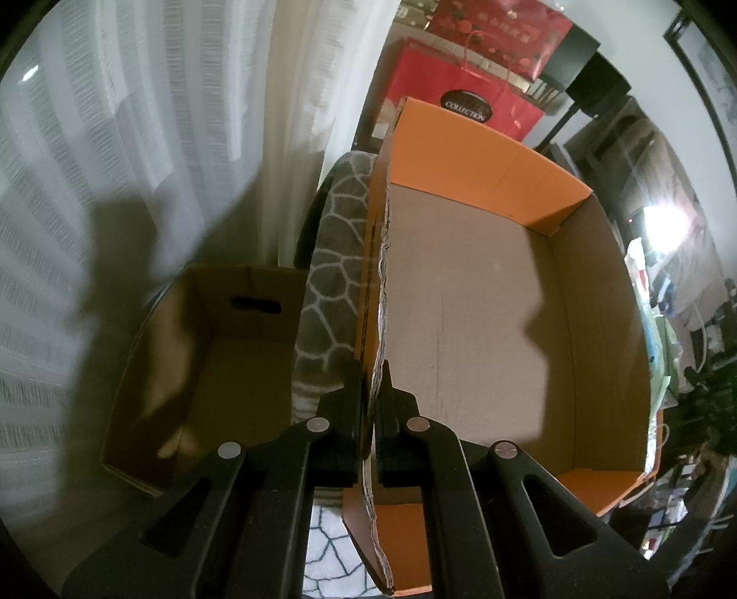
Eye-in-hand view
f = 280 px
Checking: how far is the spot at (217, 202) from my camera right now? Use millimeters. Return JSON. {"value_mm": 288}
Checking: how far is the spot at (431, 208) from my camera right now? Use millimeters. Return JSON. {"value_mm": 263}
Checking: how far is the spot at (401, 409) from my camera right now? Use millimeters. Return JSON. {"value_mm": 88}
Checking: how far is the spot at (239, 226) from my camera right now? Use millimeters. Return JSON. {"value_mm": 344}
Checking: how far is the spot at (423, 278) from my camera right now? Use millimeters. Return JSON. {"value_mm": 229}
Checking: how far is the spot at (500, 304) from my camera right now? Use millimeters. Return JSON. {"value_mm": 242}
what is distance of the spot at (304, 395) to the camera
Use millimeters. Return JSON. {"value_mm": 181}
